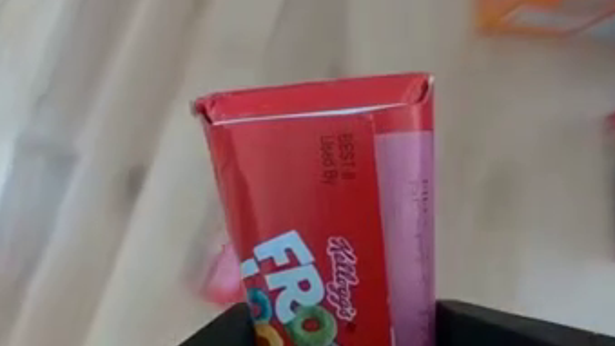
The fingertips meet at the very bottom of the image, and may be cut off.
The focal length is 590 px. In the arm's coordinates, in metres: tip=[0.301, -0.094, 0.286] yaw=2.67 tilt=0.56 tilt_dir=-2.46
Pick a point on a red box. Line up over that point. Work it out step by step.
Red box: at (336, 285)
Spot straight below the gripper: (342, 330)
Offset right in the image ≈ -0.006 m
Offset up in the image ≈ 0.008 m
Image right, in the arm's axes = (cos(yaw), sin(yaw)) = (cos(2.67), sin(2.67)) = (-0.891, 0.454)
Image up, in the arm's axes = (-sin(yaw), cos(yaw)) = (-0.454, -0.891)
Move = offset right × image right + offset up × image up = -0.006 × (-0.891, 0.454) + 0.008 × (-0.454, -0.891) = (0.002, -0.010) m
Target = tip + move = (0.301, -0.094) + (0.002, -0.010) = (0.303, -0.104) m
Distance to move = √(0.002² + (-0.010)²) = 0.010 m
Lined up before moving (within 0.02 m)? 0.010 < 0.02, so yes
